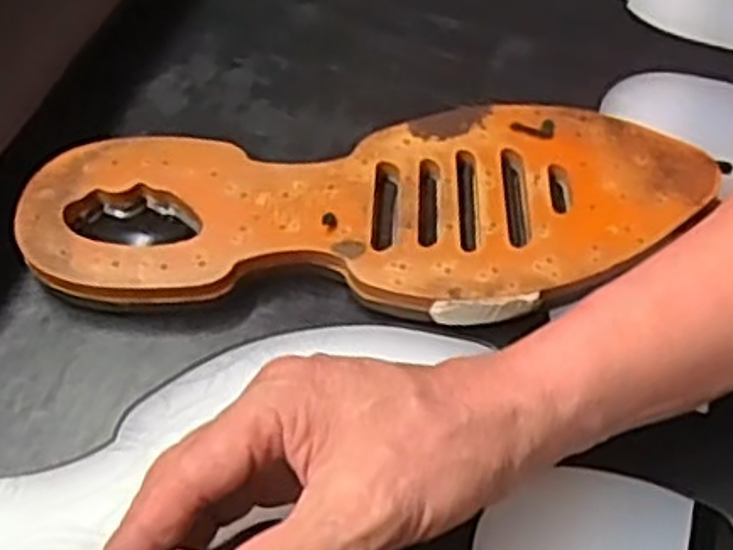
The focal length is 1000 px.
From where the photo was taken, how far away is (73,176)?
44.9cm

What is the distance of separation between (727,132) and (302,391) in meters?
0.274

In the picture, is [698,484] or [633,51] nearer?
[698,484]

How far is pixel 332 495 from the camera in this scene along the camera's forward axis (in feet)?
0.982

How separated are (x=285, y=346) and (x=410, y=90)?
15.5 cm

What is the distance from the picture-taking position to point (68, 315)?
0.435 meters

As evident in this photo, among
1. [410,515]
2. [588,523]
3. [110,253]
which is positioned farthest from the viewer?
[110,253]

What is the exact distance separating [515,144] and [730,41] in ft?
0.501

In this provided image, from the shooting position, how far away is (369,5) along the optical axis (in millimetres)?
537

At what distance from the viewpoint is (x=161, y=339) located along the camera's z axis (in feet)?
1.409

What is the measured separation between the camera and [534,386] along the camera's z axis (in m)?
0.322

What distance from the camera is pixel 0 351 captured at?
427mm

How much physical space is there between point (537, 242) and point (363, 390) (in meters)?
0.134

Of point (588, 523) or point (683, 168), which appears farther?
point (683, 168)

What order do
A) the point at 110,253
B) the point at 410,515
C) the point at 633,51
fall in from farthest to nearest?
the point at 633,51 > the point at 110,253 > the point at 410,515

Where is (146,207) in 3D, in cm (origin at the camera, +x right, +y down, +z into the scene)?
(-10.0, -3.1, 45.7)

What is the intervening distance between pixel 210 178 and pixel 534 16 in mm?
205

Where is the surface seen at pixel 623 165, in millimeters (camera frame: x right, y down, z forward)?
(114, -49, 440)

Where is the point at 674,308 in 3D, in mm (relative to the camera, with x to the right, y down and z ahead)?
(103, 11, 331)

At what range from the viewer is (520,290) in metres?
0.408

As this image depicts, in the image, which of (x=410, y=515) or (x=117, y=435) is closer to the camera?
(x=410, y=515)

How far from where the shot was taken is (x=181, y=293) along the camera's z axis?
0.421m

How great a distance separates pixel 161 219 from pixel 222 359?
7.8cm
